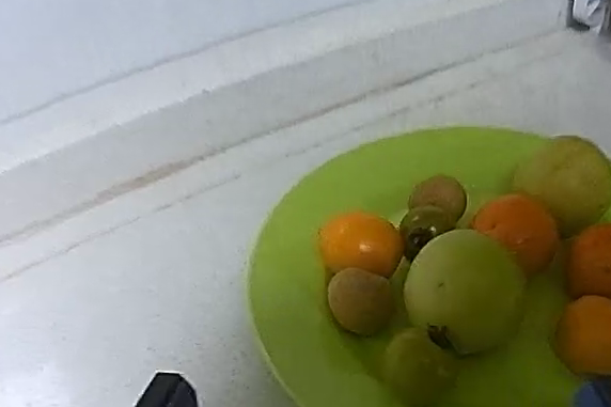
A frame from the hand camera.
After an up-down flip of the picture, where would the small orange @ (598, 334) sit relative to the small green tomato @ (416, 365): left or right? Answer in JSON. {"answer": "right"}
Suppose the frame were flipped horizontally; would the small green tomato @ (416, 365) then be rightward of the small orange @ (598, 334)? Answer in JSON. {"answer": "yes"}
